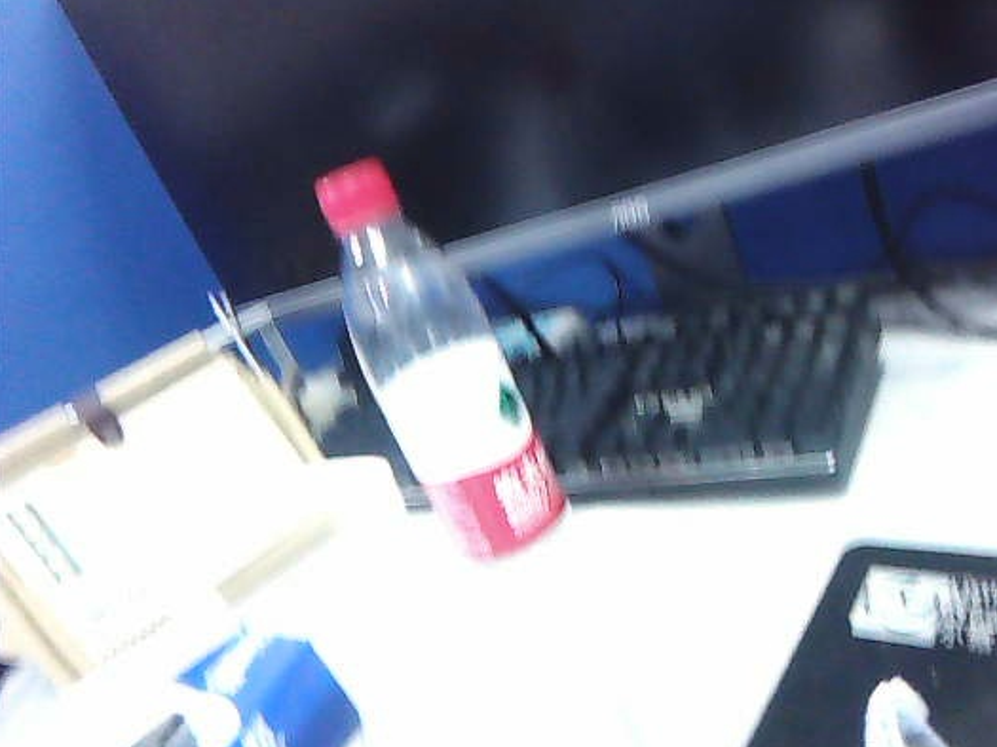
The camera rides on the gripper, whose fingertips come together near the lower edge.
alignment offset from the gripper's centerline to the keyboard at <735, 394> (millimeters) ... right by 69 and down by 168
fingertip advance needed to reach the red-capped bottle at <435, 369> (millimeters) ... 272
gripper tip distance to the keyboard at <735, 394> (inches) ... 15.2
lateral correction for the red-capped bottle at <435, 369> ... left
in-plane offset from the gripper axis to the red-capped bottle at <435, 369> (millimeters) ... left by 77 and down by 115
